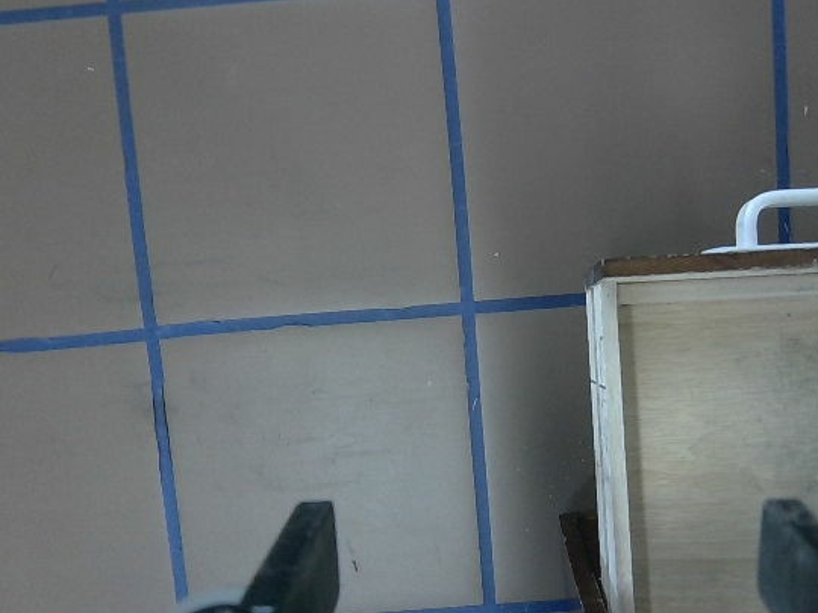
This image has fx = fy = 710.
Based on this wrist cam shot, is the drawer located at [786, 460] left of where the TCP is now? No
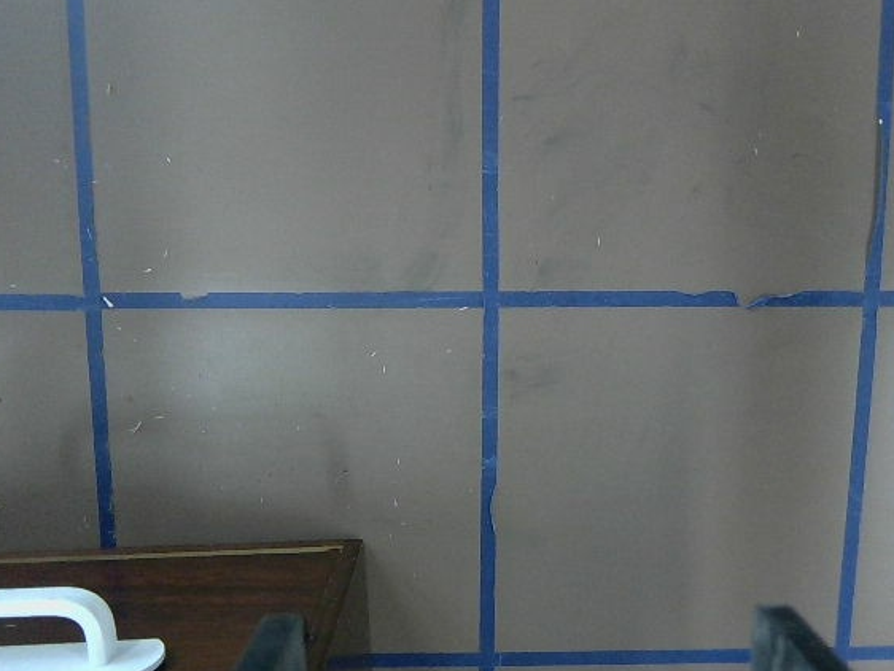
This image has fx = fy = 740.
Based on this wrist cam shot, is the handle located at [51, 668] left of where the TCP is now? Yes
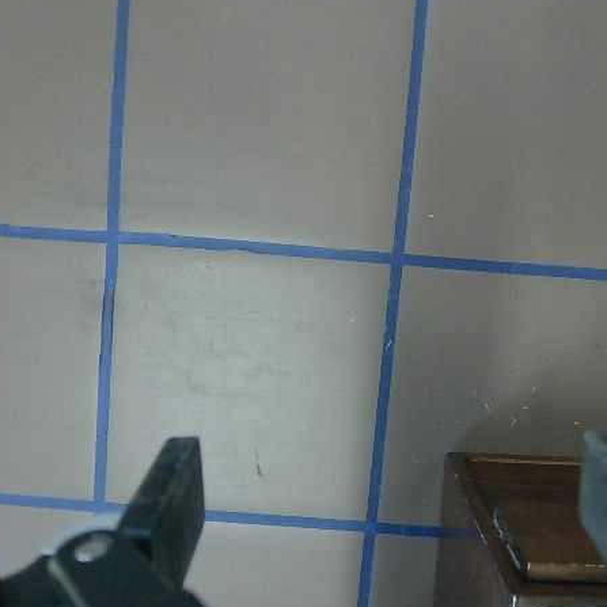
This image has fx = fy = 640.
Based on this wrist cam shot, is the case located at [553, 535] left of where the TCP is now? No
